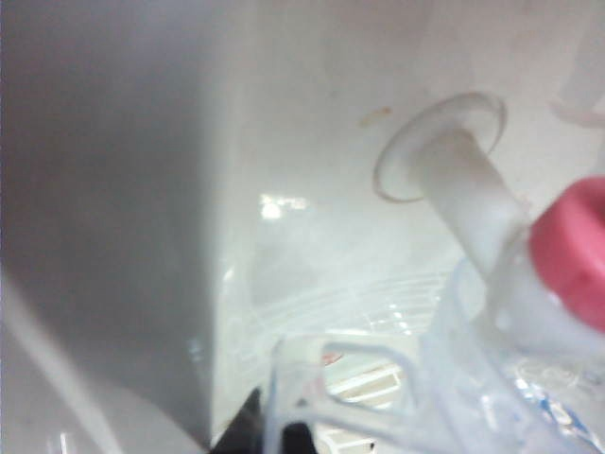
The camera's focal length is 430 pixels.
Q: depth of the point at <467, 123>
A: 0.100 metres.
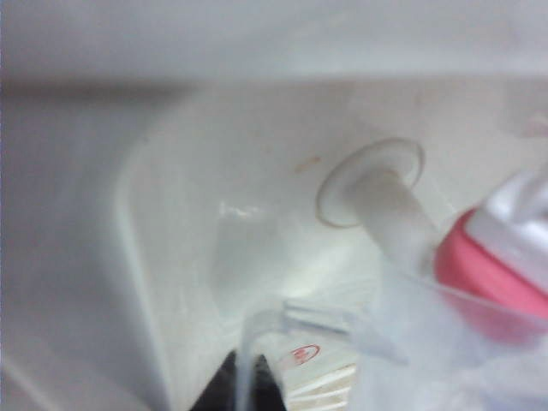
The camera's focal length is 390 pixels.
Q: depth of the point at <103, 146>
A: 0.075 metres.
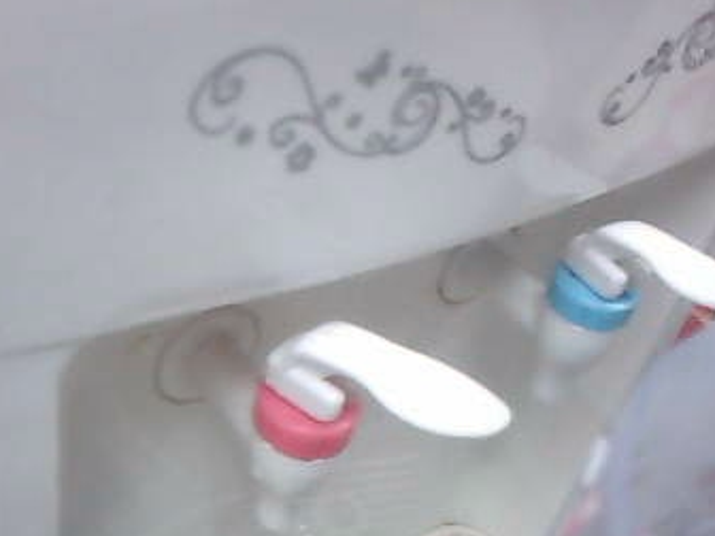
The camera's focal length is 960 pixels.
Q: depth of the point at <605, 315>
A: 0.281 metres.
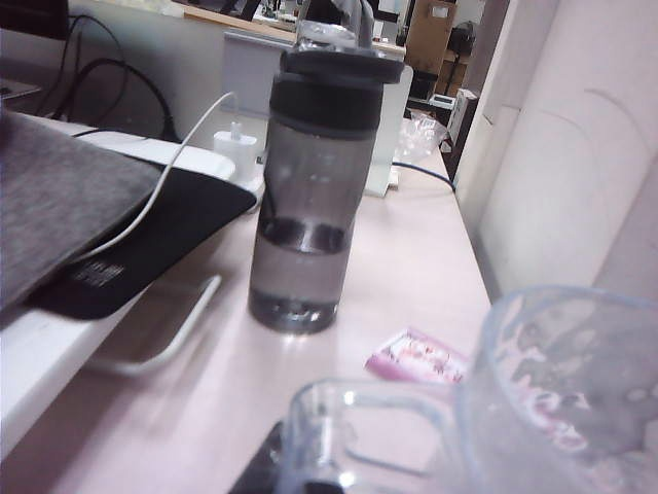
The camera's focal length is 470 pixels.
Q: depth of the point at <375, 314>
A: 0.381 metres.
